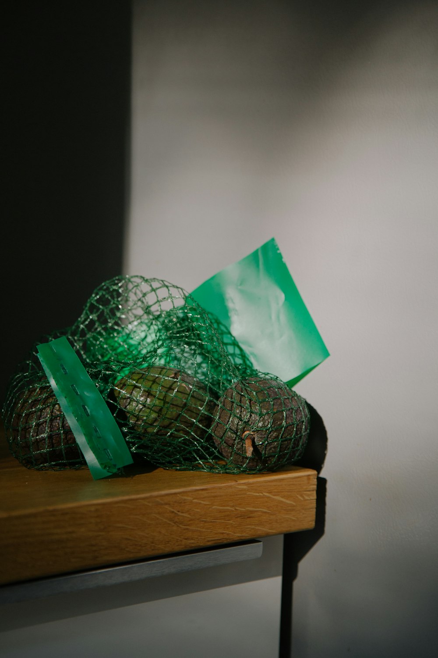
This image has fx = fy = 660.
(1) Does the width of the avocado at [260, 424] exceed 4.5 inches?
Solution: No
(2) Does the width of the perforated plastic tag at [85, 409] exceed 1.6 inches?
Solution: No
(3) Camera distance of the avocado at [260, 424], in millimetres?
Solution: Approx. 402 millimetres
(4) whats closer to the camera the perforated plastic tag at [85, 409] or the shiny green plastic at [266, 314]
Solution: The perforated plastic tag
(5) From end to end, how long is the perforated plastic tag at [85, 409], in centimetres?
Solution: Approx. 8.9 centimetres
